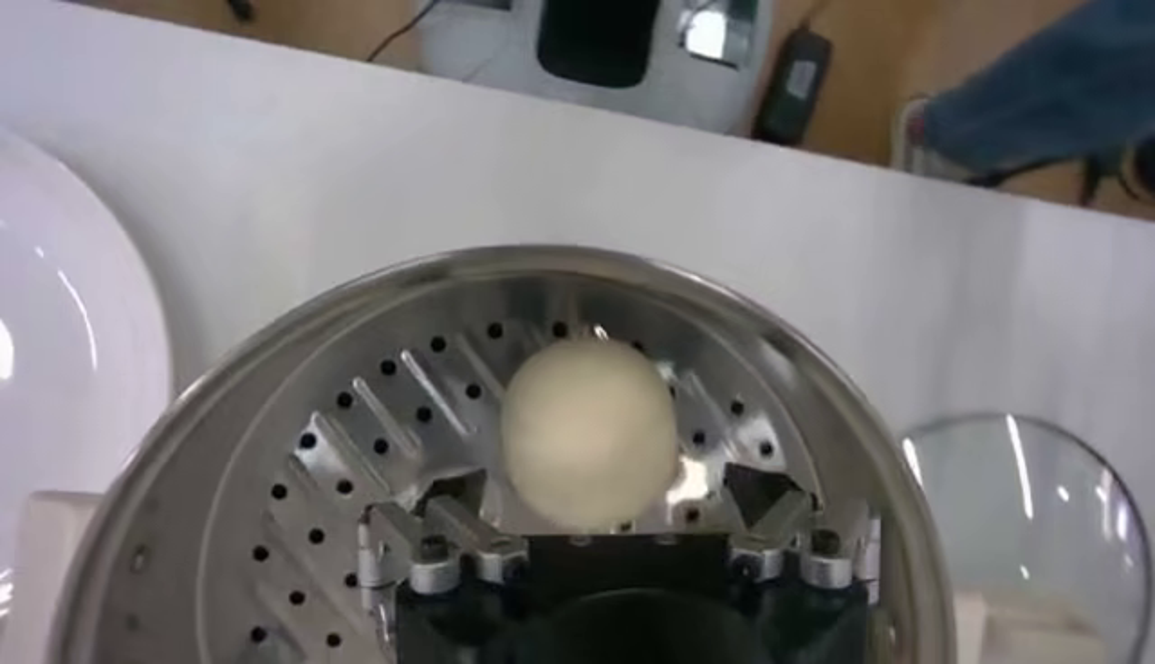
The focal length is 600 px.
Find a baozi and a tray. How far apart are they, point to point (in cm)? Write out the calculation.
Baozi: at (583, 430), depth: about 21.7 cm
Tray: at (343, 488), depth: about 25.7 cm
Offset in the image plane: about 10.9 cm
Depth offset = 25.7 - 21.7 = 4.0 cm
Straight-line distance = sqrt(offset in the image plane^2 + depth offset^2) = sqrt(10.9^2 + 4.0^2) = 11.6 cm
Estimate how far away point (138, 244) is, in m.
0.37
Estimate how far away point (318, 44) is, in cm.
107.3
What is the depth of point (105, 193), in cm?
36.7
